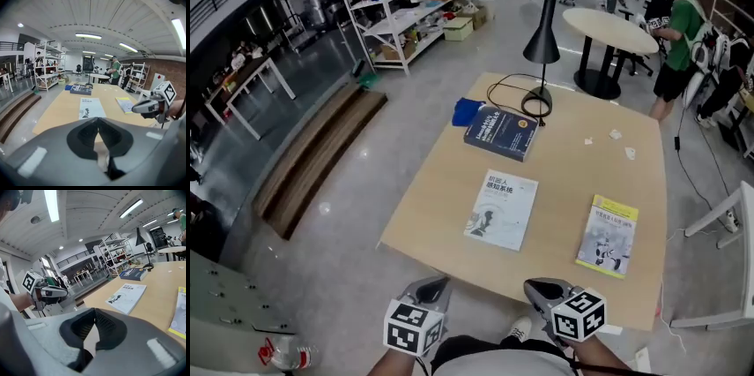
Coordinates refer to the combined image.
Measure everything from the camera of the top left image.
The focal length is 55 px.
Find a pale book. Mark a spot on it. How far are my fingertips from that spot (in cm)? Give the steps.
Where the fingertips would meet: at (100, 115), depth: about 11.0 cm
Pale book: at (91, 108), depth: about 43.7 cm
Ahead = object depth - fingertip depth = 43.7 - 11.0 = 32.7 cm
Right of the fingertips: about -5.3 cm
Down from the fingertips: about 9.1 cm
Total distance = sqrt(ahead^2 + right^2 + down^2) = sqrt(32.7^2 + (-5.3)^2 + 9.1^2) = 34.4 cm
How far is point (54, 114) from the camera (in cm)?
30.9
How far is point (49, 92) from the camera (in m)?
1.802
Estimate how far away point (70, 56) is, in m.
5.162
